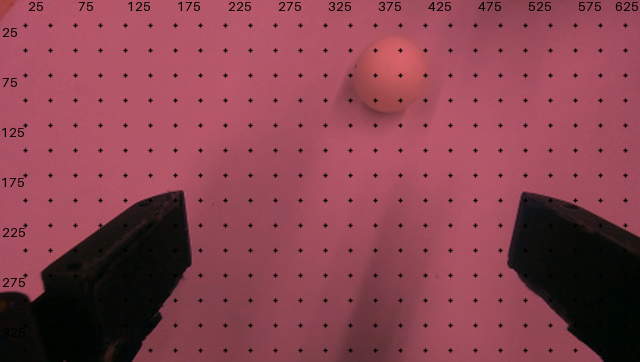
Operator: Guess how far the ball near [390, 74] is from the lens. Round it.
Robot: about 17 cm
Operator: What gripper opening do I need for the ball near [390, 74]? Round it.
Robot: about 4 cm
